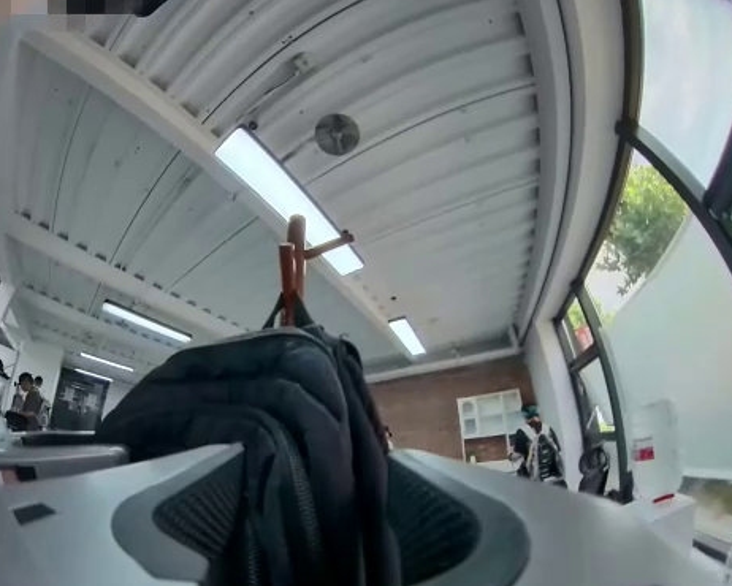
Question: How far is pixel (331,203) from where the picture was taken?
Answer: ~1.788 m

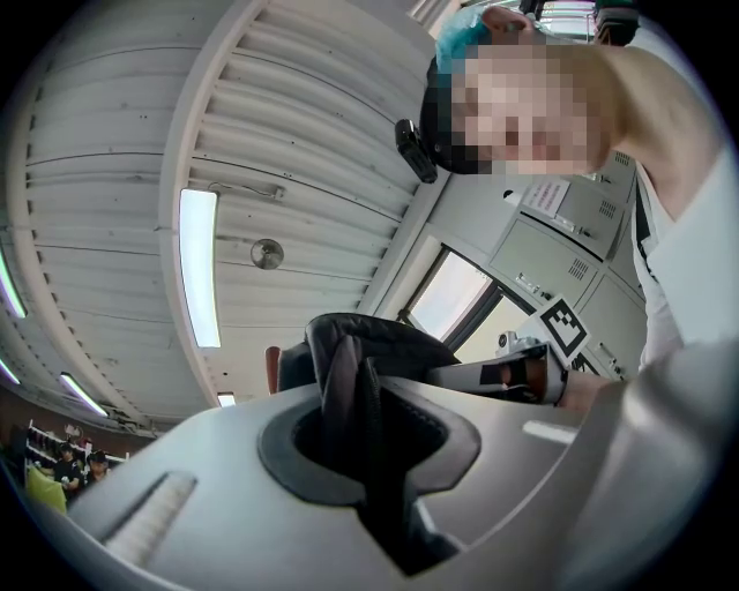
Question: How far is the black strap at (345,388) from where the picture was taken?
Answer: ~0.085 m

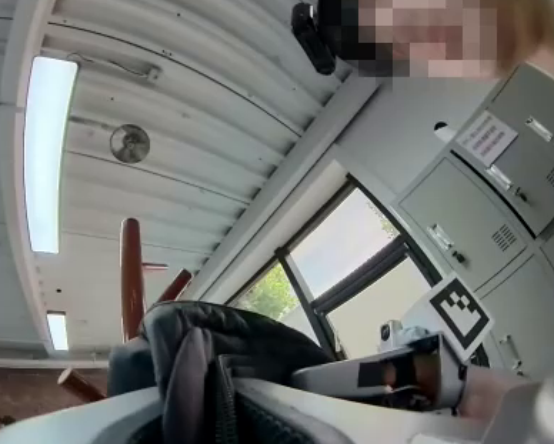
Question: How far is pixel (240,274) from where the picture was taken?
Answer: ~2.464 m

